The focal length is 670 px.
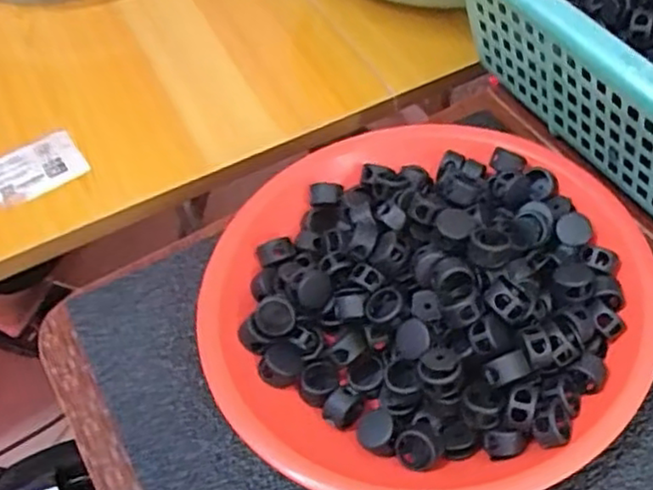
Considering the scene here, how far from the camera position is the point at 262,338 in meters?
0.292

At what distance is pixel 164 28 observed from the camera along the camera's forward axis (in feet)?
1.873

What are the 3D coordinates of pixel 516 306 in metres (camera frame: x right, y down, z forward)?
(0.075, 0.025, 0.250)

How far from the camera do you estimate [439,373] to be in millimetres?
246

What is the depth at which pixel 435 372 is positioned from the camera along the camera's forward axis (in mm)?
247

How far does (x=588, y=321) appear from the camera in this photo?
260 millimetres

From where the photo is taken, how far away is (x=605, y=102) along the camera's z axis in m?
0.310

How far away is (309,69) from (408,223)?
310 millimetres

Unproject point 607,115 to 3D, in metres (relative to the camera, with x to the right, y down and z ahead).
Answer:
(0.138, -0.062, 0.315)

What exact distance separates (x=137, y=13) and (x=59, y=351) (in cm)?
33.3

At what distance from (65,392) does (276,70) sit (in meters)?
0.342

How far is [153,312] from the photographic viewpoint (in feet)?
1.092

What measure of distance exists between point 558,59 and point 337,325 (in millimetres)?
171

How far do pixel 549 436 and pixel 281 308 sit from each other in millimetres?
124

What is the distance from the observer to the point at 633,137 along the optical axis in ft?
0.989

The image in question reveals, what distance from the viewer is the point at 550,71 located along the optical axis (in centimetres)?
34.3

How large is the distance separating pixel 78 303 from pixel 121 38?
12.11 inches

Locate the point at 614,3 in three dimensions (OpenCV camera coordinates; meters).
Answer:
(0.146, -0.119, 0.329)
